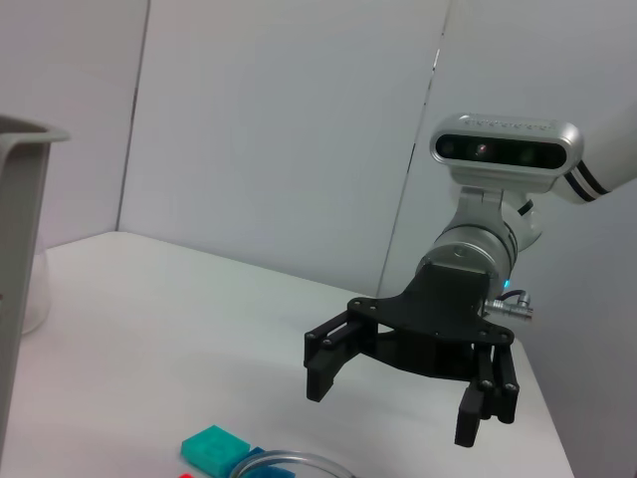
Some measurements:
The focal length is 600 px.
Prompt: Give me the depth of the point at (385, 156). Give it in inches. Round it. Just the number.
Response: 32

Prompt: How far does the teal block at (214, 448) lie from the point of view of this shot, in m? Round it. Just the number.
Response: 0.38

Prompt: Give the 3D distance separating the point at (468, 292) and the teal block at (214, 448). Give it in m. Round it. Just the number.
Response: 0.19

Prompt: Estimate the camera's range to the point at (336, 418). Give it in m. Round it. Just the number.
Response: 0.48

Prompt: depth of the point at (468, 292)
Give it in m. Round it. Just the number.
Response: 0.36

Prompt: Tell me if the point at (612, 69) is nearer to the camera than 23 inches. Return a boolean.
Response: false

